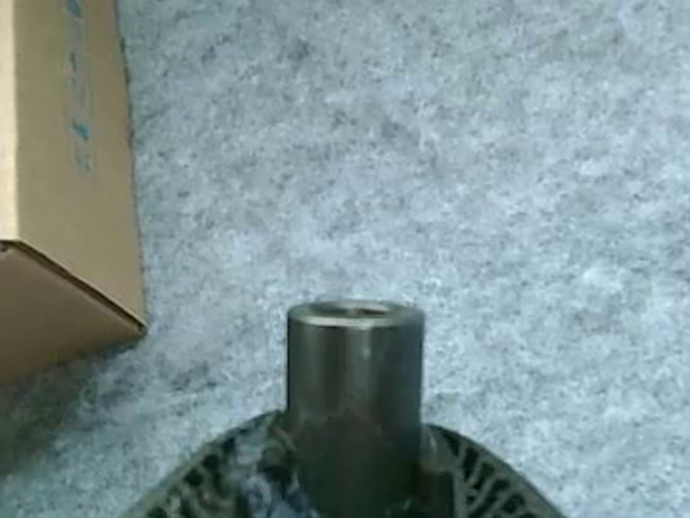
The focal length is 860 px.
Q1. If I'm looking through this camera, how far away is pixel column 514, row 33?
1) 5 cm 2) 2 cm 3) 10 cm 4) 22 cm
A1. 4

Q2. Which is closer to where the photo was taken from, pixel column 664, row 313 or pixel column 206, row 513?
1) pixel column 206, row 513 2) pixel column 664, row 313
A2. 1

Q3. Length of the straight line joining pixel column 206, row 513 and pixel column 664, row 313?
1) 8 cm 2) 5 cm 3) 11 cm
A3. 3

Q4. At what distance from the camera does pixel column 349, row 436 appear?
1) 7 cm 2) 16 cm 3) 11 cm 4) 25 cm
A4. 3

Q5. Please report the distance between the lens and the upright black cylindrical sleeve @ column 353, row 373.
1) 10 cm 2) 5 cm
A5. 1

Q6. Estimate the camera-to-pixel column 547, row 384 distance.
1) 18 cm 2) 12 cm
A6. 1

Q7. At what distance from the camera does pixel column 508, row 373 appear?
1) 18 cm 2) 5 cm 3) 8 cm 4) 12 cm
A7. 1

